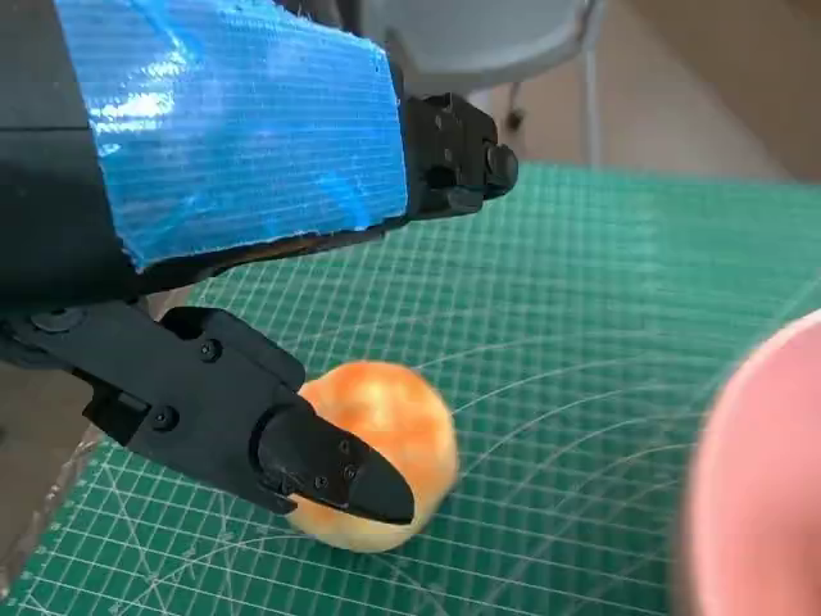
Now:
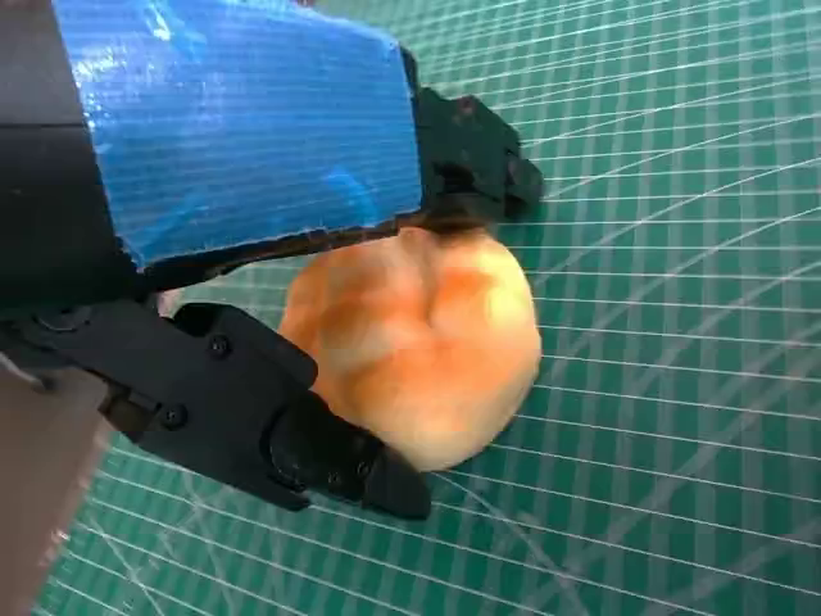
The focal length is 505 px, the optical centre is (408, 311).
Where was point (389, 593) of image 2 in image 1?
out of view
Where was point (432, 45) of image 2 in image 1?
hidden
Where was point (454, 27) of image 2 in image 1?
hidden
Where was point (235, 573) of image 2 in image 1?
out of view
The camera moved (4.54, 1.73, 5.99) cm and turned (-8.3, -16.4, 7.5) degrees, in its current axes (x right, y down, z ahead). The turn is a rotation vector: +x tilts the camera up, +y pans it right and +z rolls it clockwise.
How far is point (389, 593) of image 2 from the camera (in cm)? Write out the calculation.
Same point in image 1: out of view, so can't triangulate
Depth ≈ 13.5 cm
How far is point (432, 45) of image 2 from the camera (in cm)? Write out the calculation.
Same point in image 1: hidden, so can't triangulate
Depth ≈ 24.1 cm
